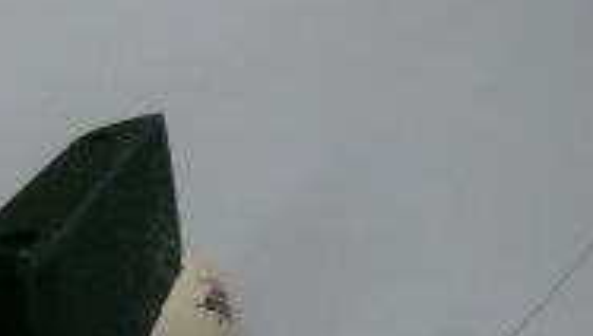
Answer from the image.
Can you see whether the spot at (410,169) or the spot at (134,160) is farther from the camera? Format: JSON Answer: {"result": "spot at (410,169)"}
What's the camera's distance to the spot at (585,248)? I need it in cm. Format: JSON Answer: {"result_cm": 25.2}
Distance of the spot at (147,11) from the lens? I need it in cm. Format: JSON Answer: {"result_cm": 30.6}
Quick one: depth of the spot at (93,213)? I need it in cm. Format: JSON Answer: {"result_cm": 8.3}
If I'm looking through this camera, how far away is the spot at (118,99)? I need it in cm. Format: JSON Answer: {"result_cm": 27.5}
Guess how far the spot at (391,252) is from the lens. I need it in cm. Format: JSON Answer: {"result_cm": 24.4}
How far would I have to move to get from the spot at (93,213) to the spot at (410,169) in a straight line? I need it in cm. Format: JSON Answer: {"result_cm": 19.6}
